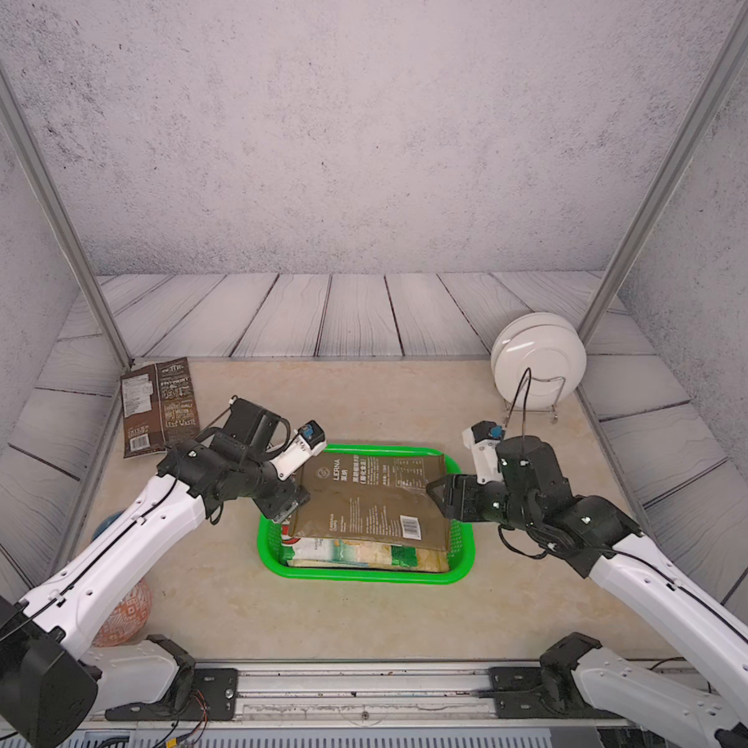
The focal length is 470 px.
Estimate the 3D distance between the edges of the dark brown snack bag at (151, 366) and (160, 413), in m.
0.156
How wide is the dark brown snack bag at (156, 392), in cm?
16.8
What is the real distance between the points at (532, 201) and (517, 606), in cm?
78.0
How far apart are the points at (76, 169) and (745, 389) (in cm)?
123.3
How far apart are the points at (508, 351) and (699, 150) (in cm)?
47.8
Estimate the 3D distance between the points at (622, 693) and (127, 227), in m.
1.131
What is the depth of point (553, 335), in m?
1.028
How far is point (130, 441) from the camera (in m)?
1.042
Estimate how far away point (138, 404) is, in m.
1.124
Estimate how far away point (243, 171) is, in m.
0.909
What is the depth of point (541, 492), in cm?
56.7
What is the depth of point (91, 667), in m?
0.470
